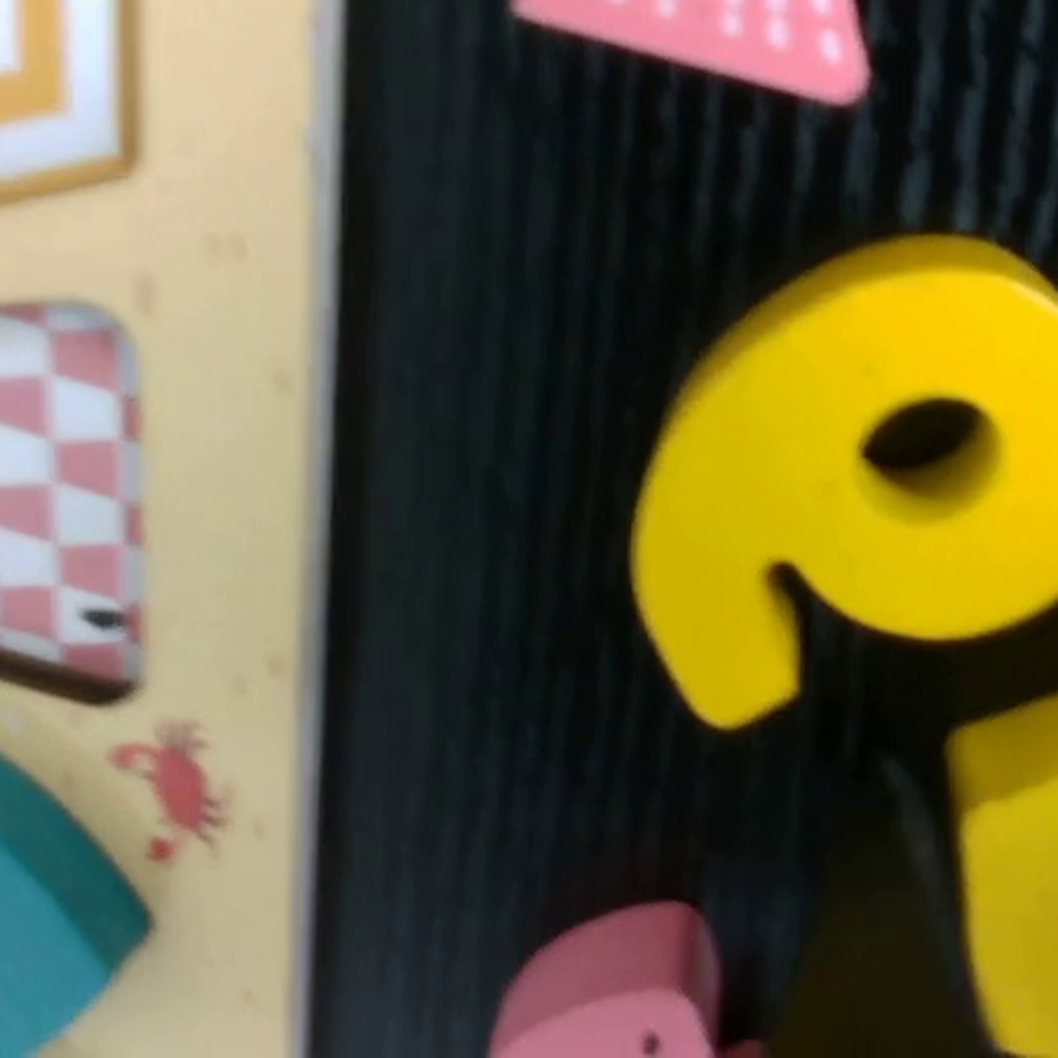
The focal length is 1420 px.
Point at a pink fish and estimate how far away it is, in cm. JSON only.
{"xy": [756, 8], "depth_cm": 9.0}
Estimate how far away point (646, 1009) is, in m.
0.12
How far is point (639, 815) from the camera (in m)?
0.12
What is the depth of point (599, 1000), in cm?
11.5
